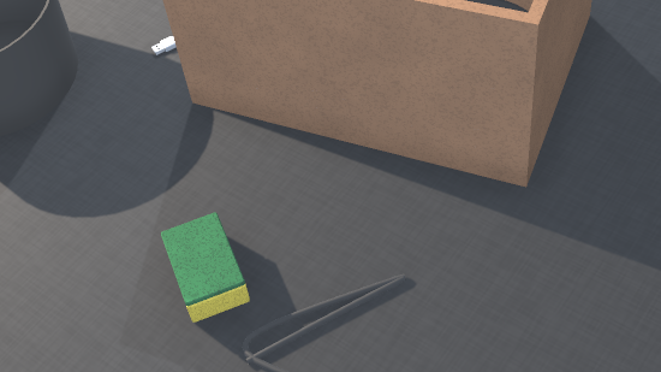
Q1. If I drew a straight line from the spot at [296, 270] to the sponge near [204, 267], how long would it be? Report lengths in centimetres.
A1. Close to 9.1 cm.

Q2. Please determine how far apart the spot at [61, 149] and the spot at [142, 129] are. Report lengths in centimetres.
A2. The distance is about 9.1 cm.

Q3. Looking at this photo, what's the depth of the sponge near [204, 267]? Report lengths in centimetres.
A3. Estimated at 97.7 cm.

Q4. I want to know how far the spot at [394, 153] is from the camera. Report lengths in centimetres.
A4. The camera is 108.6 cm from the spot at [394, 153].

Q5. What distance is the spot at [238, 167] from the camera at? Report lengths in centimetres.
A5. Roughly 109.6 cm from the viewpoint.

